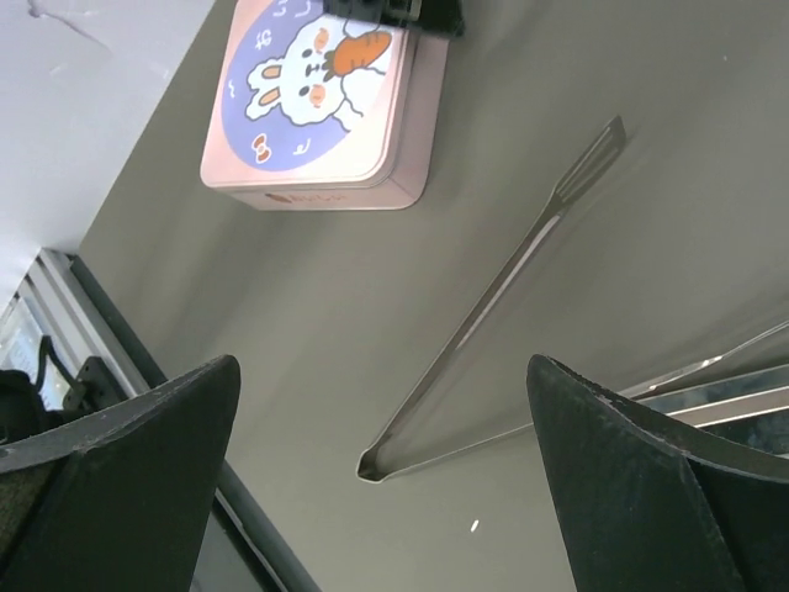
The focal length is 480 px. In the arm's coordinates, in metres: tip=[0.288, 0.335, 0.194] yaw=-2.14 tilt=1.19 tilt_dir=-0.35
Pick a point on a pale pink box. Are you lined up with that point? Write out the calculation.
Pale pink box: at (324, 114)
Going straight down, the gripper lands at: (518, 397)
Error right in the picture ≈ -0.107 m
Error up in the picture ≈ 0.194 m
Picture right, in the arm's axes = (cos(yaw), sin(yaw)) = (cos(-2.14), sin(-2.14)) = (-0.539, -0.842)
Picture up, in the arm's axes = (-sin(yaw), cos(yaw)) = (0.842, -0.539)
Move = error right * picture right + error up * picture up = -0.107 * (-0.539, -0.842) + 0.194 * (0.842, -0.539) = (0.221, -0.014) m
Goal = tip + move = (0.288, 0.335) + (0.221, -0.014) = (0.509, 0.321) m
Distance to move = sqrt(0.221^2 + (-0.014)^2) = 0.221 m
Lined up (within 0.02 m)? 0.221 >= 0.02, so no
